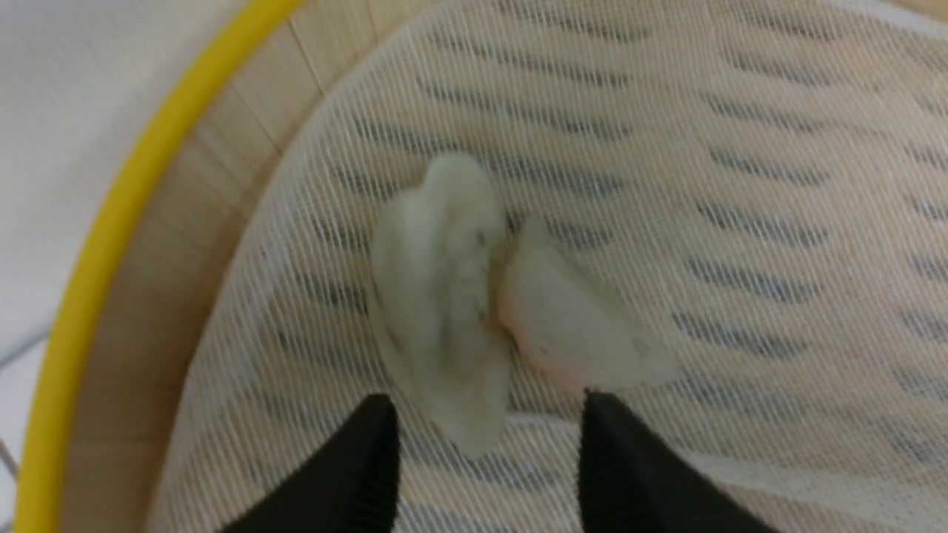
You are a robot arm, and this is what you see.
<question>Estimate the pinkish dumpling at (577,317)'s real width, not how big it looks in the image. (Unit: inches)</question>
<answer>roughly 1.0 in</answer>
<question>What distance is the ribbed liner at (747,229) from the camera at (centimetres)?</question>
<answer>roughly 15.5 cm</answer>
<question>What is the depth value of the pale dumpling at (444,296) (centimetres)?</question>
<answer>roughly 14.4 cm</answer>
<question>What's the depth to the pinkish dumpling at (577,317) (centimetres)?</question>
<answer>roughly 14.4 cm</answer>
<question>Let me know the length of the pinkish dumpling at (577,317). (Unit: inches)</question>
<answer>roughly 1.5 in</answer>
